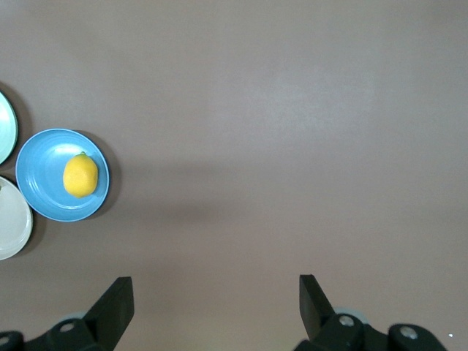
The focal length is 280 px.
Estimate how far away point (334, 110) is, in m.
0.57
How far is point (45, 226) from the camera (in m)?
0.64
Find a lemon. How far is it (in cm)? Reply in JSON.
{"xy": [81, 176], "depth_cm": 55.1}
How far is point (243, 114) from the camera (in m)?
0.58
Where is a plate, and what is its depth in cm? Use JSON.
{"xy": [40, 164], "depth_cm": 60.1}
